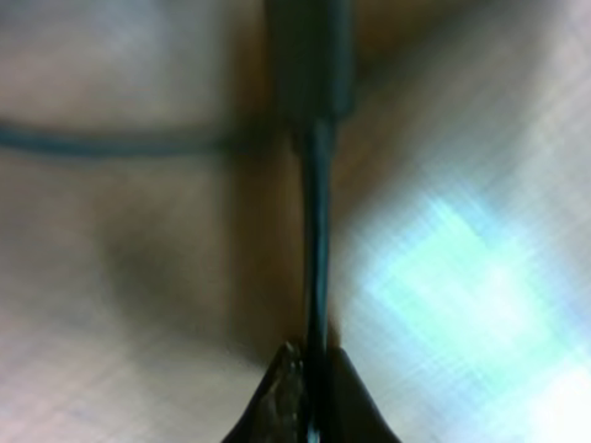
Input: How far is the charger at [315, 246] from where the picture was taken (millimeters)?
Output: 85 millimeters
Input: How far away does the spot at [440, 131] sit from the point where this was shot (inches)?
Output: 2.9 inches
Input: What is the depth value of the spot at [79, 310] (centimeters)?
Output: 9.3 centimeters
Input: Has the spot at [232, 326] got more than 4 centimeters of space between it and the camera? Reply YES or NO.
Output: YES
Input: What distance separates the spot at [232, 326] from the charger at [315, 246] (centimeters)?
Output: 2.9 centimeters
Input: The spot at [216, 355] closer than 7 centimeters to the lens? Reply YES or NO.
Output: NO
